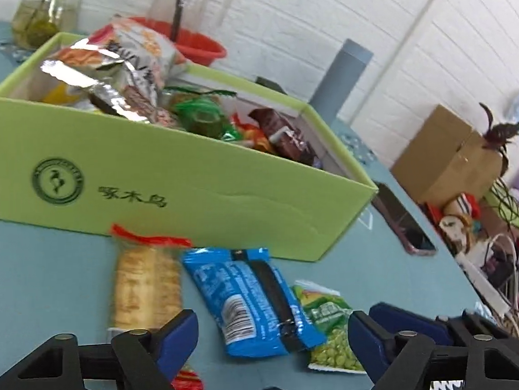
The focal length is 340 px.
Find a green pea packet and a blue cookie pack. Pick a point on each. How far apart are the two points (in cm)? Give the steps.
Green pea packet: at (332, 334), depth ≈ 22.7 cm
Blue cookie pack: at (247, 302), depth ≈ 20.9 cm
Offset in the image plane ≈ 6.2 cm
Depth offset = 22.7 − 20.9 = 1.8 cm
Distance = √(offset in the image plane² + depth offset²) = √(6.2² + 1.8²) = 6.5 cm
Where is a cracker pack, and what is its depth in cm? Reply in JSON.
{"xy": [146, 288], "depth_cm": 18.3}
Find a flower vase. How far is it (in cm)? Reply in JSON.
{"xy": [41, 13], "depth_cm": 33.7}
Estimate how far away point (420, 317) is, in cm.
19.8
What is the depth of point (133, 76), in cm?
20.6
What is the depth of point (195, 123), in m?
0.255
